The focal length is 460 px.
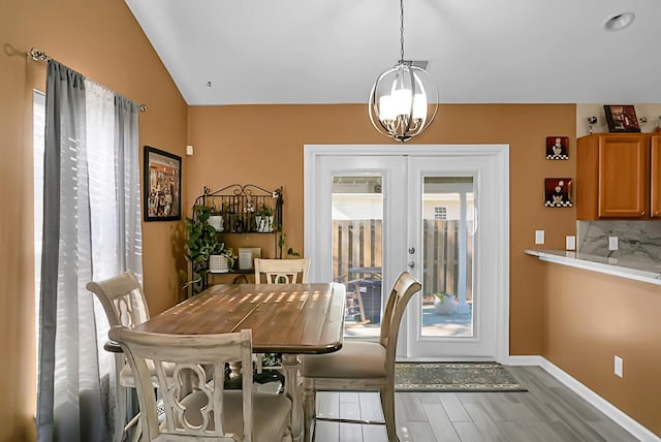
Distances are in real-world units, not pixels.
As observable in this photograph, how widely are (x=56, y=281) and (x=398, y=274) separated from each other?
277 cm

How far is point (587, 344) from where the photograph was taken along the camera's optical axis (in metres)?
3.28

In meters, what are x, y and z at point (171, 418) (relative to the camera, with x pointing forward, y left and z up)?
(1.59, 0.55, -0.68)

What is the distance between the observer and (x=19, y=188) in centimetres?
207

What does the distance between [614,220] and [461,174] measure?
52.1 inches

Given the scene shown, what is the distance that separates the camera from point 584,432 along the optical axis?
2.80 m

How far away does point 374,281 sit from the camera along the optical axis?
4.20 m

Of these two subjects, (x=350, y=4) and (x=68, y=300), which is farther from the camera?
(x=350, y=4)

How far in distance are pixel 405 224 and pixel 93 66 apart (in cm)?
268

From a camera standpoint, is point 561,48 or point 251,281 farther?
point 251,281

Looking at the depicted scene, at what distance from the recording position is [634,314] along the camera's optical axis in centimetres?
276

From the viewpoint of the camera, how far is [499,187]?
4.05 m

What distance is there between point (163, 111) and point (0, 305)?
81.5 inches

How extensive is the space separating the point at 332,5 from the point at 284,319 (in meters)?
2.07

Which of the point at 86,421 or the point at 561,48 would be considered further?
the point at 561,48

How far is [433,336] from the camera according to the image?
13.7 ft

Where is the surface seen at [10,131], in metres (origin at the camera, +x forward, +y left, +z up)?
(2.02, 1.40, 0.39)

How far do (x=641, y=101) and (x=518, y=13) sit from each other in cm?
171

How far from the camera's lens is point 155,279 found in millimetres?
3510

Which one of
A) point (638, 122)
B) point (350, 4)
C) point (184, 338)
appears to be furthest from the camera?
point (638, 122)

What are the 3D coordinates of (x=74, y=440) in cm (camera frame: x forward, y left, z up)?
(226, 126, -108)

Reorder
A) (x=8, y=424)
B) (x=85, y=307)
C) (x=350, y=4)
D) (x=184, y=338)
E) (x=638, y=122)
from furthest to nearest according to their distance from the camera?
(x=638, y=122) > (x=350, y=4) > (x=85, y=307) > (x=8, y=424) > (x=184, y=338)

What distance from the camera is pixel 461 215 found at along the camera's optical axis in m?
4.14
